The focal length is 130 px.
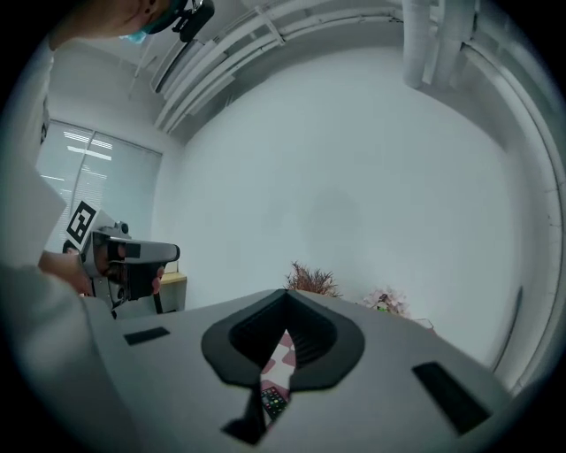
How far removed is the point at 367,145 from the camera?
0.51 m

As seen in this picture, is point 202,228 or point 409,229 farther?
point 202,228

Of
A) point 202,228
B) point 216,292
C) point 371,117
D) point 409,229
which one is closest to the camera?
point 409,229

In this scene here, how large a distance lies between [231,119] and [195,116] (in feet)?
3.74

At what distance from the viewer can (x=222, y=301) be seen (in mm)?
883

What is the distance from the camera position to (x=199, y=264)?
1.05m

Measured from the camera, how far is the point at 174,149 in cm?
147.5

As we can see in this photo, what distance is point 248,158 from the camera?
0.85 metres

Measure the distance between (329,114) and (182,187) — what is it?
1.69 metres

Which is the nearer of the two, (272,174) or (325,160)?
(325,160)

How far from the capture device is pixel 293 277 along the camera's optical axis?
635 mm

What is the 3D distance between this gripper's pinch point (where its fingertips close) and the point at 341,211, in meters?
0.53

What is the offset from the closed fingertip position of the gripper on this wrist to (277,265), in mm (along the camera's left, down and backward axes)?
(40, 158, -580)

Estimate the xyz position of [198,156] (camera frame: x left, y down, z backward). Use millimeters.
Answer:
(981, -780, -1241)

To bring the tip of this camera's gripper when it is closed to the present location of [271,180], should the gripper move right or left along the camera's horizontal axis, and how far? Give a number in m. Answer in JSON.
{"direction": "left", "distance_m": 0.081}

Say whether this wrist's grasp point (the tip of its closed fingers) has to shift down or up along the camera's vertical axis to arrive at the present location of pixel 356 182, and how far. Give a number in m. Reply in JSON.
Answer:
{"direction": "up", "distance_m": 0.243}

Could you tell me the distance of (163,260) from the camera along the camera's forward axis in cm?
15.5

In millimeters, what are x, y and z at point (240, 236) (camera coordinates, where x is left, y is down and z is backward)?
(294, 69, -824)

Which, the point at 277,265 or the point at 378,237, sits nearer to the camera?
the point at 378,237

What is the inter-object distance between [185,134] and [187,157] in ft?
1.97

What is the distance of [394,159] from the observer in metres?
0.46

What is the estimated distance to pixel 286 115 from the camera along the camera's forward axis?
2.418 ft

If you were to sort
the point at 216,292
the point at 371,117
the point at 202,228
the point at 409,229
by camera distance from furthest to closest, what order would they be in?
the point at 202,228 → the point at 216,292 → the point at 371,117 → the point at 409,229

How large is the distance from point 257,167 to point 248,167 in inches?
3.19

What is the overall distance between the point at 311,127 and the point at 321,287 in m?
0.81

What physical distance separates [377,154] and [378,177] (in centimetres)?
11.5

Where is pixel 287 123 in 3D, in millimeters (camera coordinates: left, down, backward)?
(-10, -647, -724)
